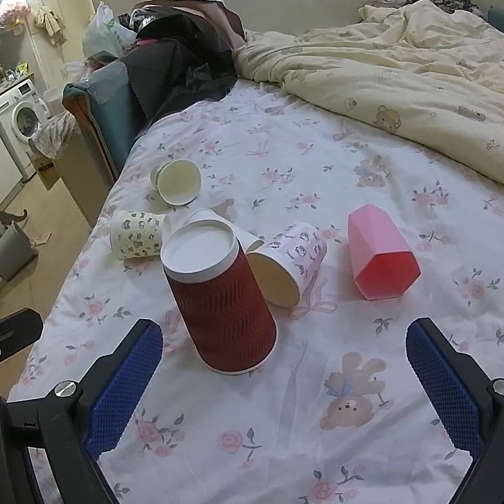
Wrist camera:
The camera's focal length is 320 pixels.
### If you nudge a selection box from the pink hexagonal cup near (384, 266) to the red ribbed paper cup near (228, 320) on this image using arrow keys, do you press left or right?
Left.

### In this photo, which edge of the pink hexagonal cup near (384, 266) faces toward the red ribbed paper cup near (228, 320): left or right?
Left.

